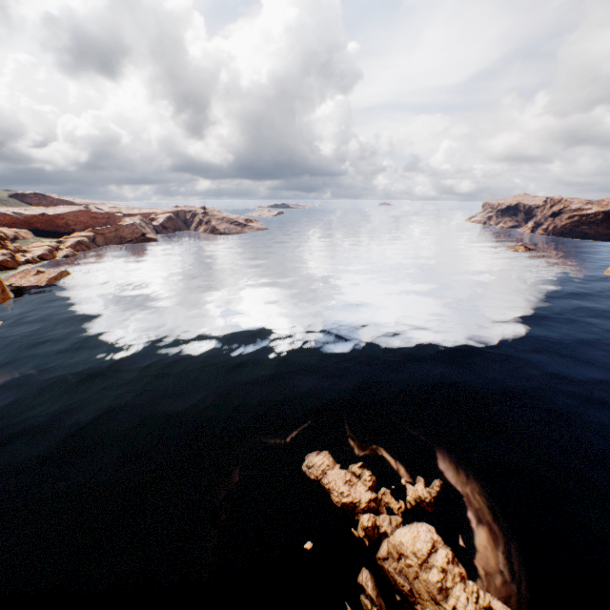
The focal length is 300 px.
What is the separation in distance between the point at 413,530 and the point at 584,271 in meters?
88.5

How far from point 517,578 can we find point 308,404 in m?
17.8

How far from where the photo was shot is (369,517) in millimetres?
18266

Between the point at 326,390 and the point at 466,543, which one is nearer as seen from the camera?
the point at 466,543

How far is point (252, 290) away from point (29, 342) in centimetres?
3470

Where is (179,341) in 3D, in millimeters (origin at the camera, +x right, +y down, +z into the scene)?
(-17067, 4997, 41531)

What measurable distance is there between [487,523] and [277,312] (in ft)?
125

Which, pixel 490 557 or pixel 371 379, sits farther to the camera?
pixel 371 379

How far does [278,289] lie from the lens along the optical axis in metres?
62.6

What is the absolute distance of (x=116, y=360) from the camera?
36.9 meters

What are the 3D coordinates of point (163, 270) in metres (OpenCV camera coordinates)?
(-35.79, -8.80, 77.12)

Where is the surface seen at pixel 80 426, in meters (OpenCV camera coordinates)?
(-19.74, 10.69, 26.83)

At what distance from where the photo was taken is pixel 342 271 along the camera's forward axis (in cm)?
7588

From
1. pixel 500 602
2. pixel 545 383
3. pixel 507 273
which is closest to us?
pixel 500 602

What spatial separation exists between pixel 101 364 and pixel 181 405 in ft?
46.4

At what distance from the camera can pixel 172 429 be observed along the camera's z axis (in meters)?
26.5

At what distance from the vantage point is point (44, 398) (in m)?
30.4

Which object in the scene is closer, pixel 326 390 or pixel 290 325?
pixel 326 390

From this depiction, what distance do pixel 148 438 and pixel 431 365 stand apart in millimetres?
30103

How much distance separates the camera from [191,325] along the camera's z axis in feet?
152

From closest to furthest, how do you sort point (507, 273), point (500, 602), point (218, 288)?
point (500, 602)
point (218, 288)
point (507, 273)

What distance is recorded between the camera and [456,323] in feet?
153

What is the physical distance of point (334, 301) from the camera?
55.8m
